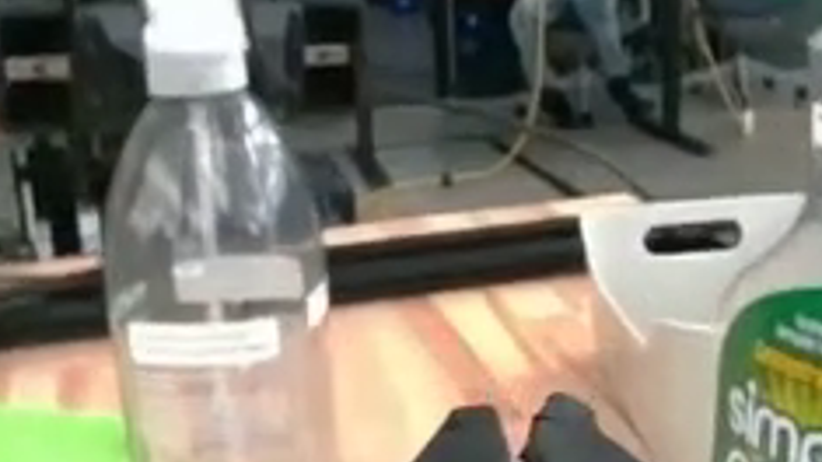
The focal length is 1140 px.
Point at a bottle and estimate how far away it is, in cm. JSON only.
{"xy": [215, 271], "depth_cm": 37.7}
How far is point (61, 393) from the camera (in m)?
0.632
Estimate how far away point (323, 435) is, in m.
0.417
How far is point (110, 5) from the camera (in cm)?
53.9
